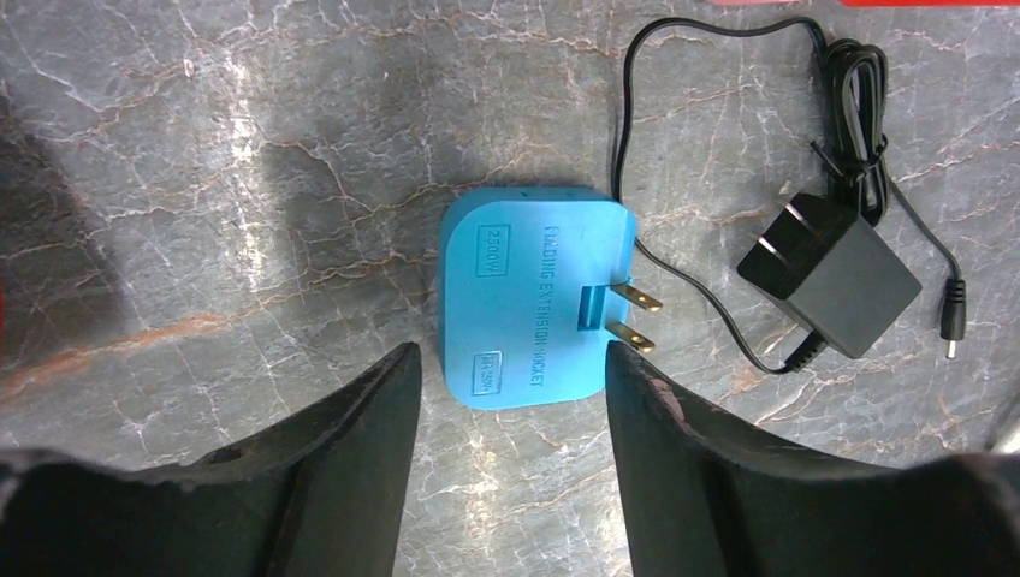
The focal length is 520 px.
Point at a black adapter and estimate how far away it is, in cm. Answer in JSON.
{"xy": [823, 265], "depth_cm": 15.8}
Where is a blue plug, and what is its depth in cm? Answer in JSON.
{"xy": [537, 243], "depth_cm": 13.9}
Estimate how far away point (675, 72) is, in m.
0.147
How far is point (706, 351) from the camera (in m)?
0.194
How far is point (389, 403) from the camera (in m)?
0.109
